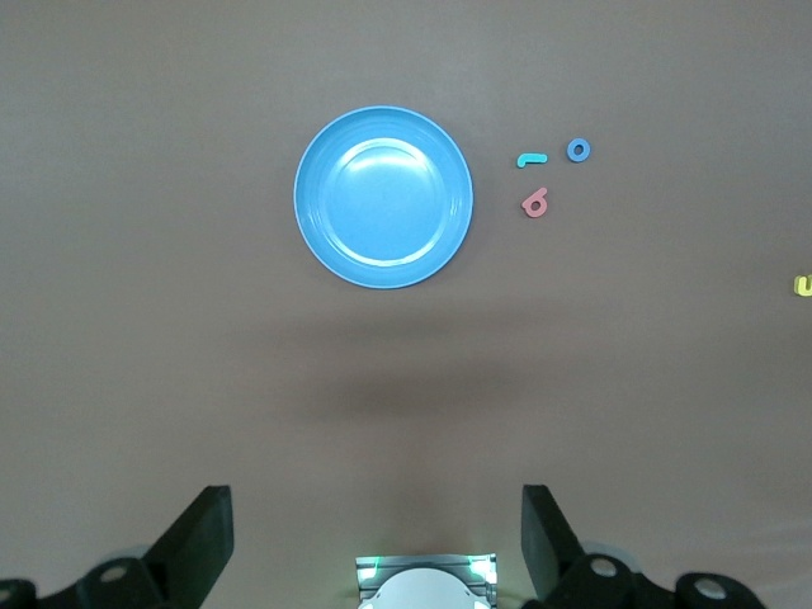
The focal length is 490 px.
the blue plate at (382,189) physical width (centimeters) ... 20
